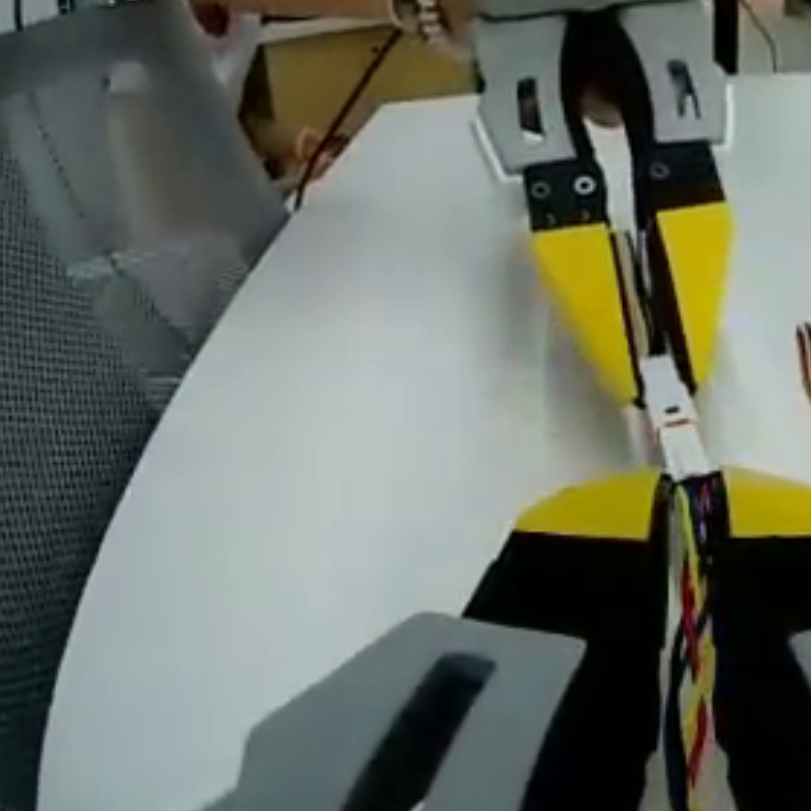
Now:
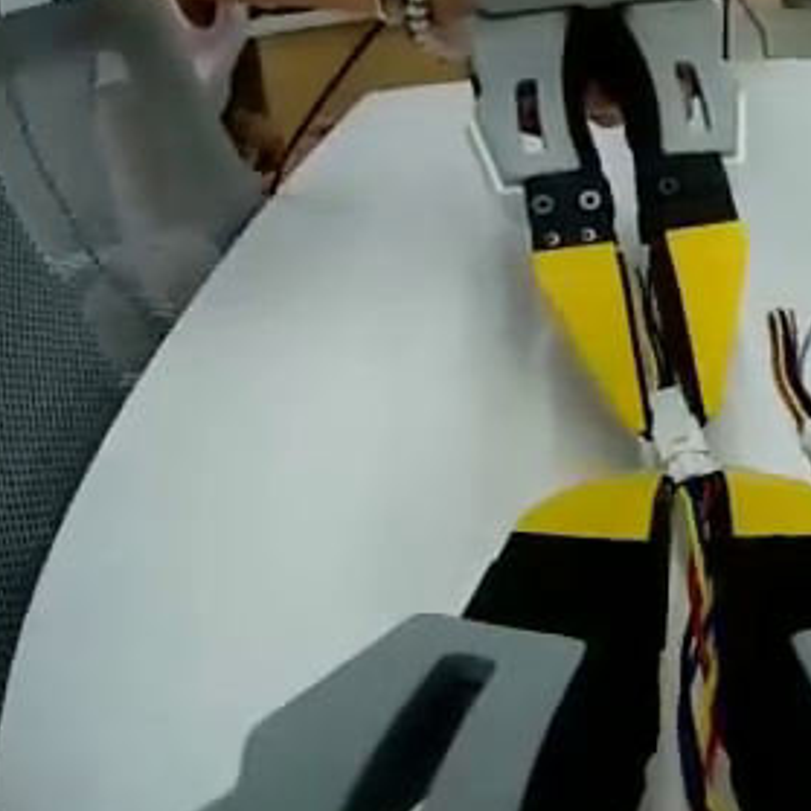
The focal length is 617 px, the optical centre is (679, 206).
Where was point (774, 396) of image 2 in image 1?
[801, 402]
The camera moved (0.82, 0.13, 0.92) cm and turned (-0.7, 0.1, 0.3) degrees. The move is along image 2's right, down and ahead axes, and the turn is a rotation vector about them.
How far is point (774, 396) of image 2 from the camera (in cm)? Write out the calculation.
In image 1: (801, 402)
Lens distortion: too large to triangulate
Depth: about 18.9 cm
